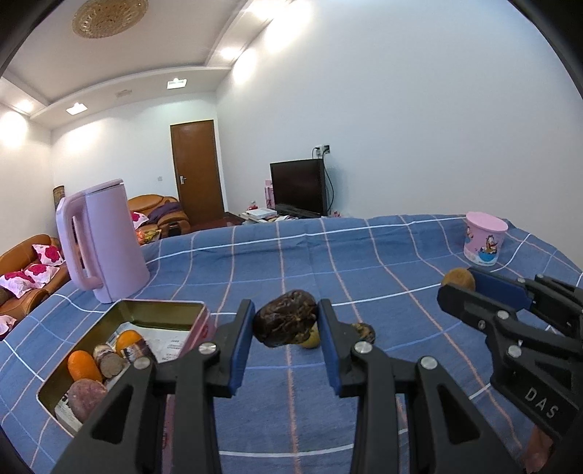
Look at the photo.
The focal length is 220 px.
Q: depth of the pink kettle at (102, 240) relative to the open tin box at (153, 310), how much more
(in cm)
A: Roughly 4 cm.
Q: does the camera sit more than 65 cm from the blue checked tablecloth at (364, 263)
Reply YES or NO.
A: NO.
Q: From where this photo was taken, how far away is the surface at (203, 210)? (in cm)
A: Roughly 419 cm.
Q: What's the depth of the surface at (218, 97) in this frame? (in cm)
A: Roughly 347 cm.
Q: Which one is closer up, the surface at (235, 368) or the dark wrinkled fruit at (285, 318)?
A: The surface at (235, 368).
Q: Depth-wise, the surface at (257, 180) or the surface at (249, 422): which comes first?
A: The surface at (249, 422).
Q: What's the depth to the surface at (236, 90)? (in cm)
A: Roughly 271 cm.
